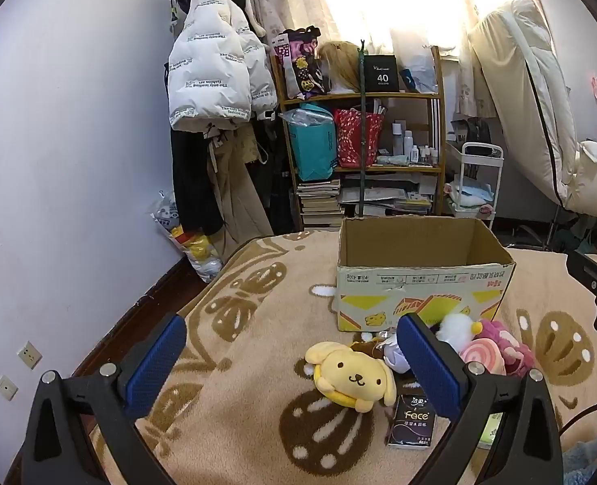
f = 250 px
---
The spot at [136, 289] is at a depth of nine hundred ninety-eight millimetres.
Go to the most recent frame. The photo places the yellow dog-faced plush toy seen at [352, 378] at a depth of two hundred thirty-five millimetres.
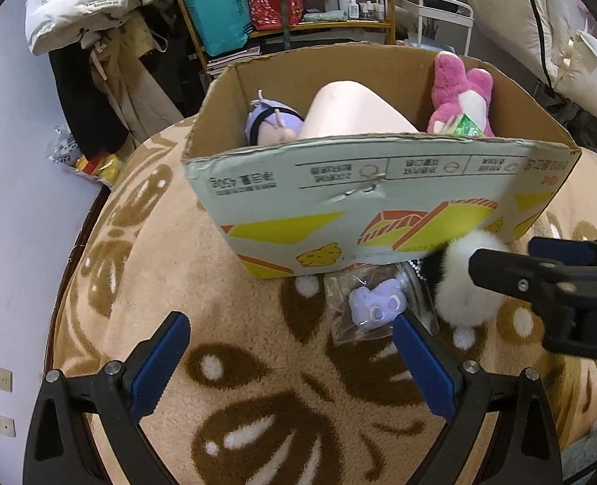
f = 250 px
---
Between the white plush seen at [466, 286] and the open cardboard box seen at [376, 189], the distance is seventy-eight millimetres.
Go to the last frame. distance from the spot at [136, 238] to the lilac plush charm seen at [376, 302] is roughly two hundred forty millimetres
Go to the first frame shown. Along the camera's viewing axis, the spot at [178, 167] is nine hundred twenty-three millimetres out.
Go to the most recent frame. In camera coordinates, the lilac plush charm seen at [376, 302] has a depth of one hundred fifty-six millimetres.
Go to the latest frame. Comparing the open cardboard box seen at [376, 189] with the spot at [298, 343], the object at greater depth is the spot at [298, 343].
